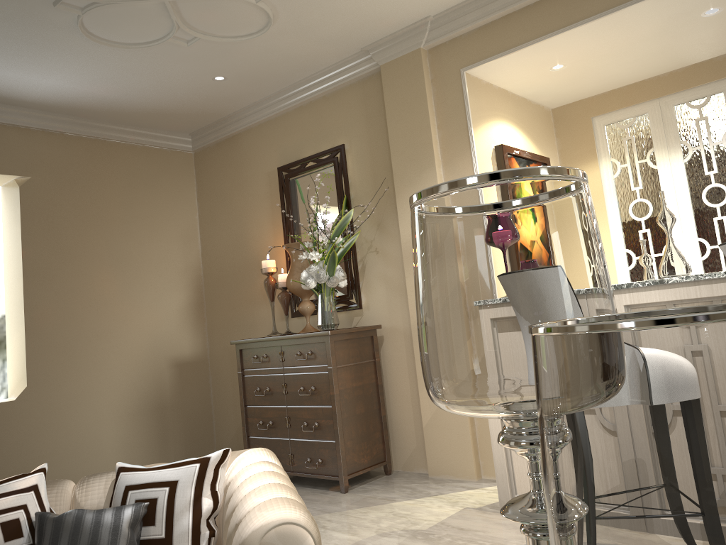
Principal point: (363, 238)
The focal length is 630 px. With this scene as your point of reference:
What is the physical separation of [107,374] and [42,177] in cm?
131

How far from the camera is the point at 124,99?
3951mm

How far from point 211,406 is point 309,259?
5.34ft

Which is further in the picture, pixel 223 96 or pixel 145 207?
pixel 145 207

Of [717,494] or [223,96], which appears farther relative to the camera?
[223,96]

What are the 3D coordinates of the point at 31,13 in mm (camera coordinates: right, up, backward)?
(-1498, 1019, -2838)

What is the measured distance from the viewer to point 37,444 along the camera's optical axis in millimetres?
3663

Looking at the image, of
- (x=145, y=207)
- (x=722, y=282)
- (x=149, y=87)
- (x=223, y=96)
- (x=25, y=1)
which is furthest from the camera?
(x=145, y=207)

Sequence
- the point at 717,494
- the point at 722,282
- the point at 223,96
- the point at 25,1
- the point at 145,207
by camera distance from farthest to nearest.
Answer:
1. the point at 145,207
2. the point at 223,96
3. the point at 25,1
4. the point at 722,282
5. the point at 717,494

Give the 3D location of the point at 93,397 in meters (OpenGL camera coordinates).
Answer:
(-1.70, -1.00, -3.95)

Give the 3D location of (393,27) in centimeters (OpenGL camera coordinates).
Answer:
(17, 115, -341)

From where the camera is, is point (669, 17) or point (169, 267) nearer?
point (669, 17)

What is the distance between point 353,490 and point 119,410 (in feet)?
5.80

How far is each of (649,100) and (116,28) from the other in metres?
2.97

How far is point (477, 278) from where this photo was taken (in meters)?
0.73

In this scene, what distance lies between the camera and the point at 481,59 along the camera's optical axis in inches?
126

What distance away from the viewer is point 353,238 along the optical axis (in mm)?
3469

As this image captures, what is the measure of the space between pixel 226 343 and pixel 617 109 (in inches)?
120

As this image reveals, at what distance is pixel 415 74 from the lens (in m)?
3.40

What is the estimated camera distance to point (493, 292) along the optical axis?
2.35ft

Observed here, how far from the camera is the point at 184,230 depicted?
4.67m

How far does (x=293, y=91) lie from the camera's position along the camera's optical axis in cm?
406

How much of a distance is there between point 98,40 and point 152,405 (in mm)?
2391
